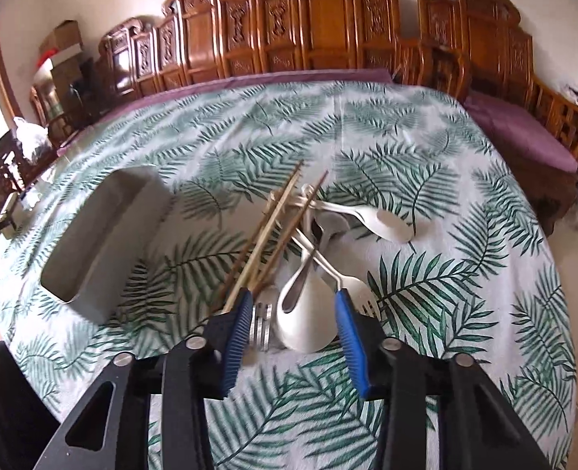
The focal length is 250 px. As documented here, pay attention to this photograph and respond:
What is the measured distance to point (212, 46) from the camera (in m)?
1.061

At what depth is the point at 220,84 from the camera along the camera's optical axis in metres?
1.069

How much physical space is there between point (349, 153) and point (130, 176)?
12.86 inches

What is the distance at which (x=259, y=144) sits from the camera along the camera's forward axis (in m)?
0.385

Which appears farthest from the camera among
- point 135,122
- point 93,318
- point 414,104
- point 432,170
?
point 135,122

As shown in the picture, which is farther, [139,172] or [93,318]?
[139,172]

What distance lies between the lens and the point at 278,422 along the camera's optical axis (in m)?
0.147

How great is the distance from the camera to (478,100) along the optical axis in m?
0.695

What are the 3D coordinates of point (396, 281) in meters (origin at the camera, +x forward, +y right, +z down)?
(0.209, 0.097, 0.042)

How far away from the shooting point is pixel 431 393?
0.059 meters

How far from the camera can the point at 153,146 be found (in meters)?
0.455

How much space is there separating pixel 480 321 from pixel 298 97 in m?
0.538

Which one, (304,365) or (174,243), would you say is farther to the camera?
(174,243)

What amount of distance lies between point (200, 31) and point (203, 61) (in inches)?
8.06

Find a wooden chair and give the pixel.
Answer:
[539,121]

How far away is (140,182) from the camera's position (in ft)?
1.049

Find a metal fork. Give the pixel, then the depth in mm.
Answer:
(260, 321), 193 mm

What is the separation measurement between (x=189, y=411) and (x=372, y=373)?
2.18 inches

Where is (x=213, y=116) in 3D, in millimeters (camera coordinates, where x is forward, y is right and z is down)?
(498, -169, -263)
